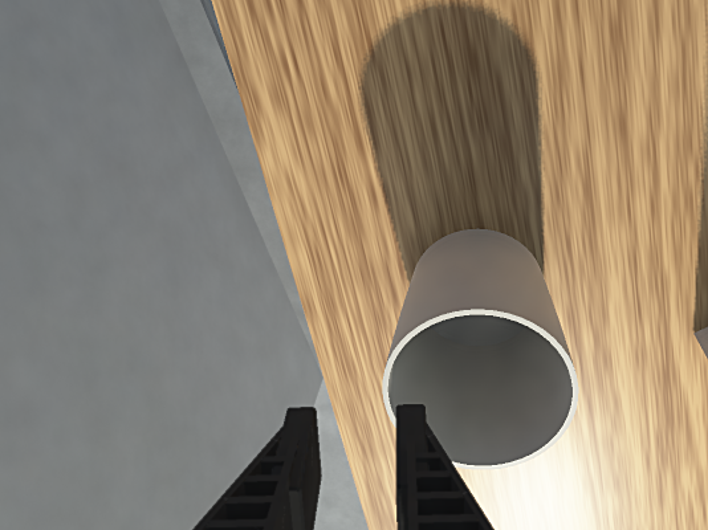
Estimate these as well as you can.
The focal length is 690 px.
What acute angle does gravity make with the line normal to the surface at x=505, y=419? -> approx. 87 deg
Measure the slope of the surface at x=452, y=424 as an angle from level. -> approx. 87 deg
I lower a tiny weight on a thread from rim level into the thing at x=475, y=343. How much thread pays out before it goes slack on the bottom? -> approx. 6.1 cm
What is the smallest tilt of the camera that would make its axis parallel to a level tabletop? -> approx. 62 deg
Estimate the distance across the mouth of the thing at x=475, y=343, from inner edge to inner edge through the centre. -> approx. 5.3 cm
